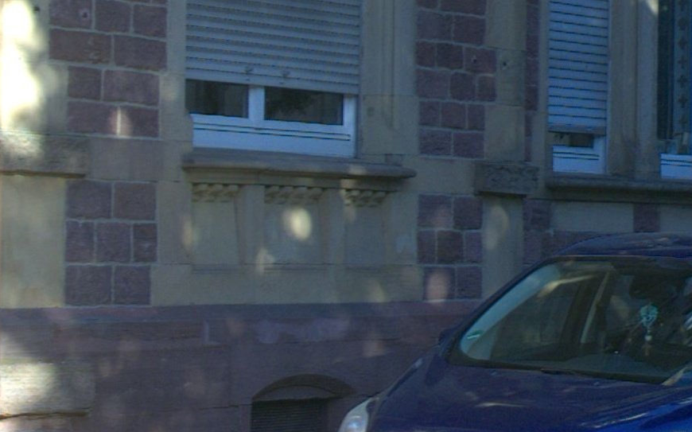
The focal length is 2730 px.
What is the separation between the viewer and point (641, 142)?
17469mm

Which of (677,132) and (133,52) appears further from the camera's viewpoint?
(677,132)

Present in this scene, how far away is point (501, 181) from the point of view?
15460 mm

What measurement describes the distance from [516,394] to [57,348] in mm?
2464

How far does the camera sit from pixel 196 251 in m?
13.3

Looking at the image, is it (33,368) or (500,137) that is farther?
(500,137)

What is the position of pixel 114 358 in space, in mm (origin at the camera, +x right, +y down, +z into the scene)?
(-1076, 659, 12745)

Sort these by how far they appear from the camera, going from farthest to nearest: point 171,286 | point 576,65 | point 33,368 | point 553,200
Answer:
point 576,65 > point 553,200 > point 171,286 > point 33,368

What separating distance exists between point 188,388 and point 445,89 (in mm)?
2748

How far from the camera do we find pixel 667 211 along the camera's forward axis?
17446 mm

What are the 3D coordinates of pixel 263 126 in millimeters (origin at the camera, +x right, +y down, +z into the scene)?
(-423, -459, 14111)

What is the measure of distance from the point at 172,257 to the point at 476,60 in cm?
286

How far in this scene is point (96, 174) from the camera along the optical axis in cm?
1265

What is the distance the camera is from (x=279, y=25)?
14.2m

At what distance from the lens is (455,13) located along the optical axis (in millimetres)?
15064

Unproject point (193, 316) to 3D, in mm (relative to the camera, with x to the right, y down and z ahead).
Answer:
(-741, 485, 13322)

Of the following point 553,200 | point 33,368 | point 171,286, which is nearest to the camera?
point 33,368

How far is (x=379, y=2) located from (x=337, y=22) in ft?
1.23

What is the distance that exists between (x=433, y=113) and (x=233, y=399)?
233 centimetres

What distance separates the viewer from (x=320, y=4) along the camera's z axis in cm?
1443

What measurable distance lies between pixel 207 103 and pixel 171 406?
192cm

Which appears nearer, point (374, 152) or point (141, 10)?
point (141, 10)

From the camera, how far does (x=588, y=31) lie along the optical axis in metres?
17.1
